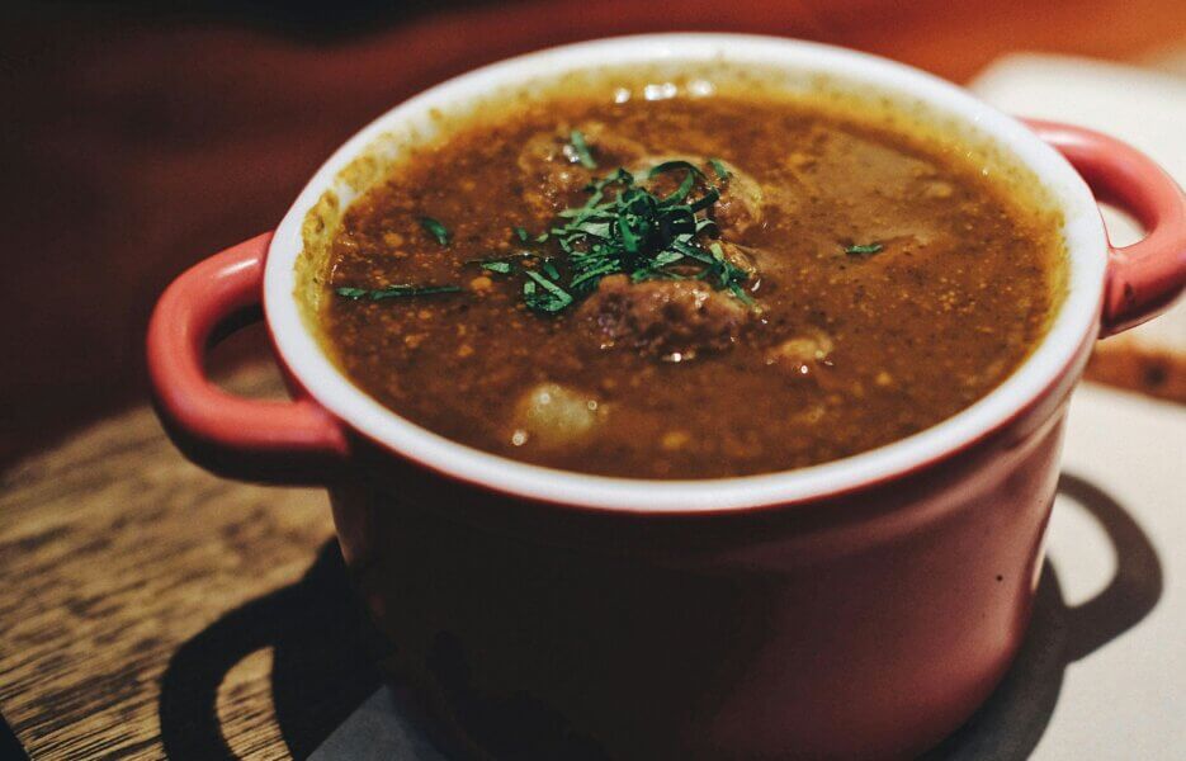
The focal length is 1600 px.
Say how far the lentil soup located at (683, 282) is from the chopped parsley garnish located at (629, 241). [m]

0.014 m

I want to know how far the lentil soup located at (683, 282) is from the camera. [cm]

21.8 cm

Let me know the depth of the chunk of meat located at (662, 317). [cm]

21.6 cm

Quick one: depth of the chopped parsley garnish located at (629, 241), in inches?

9.0 in

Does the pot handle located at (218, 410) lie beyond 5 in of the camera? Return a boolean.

true

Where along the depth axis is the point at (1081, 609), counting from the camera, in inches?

9.4 in

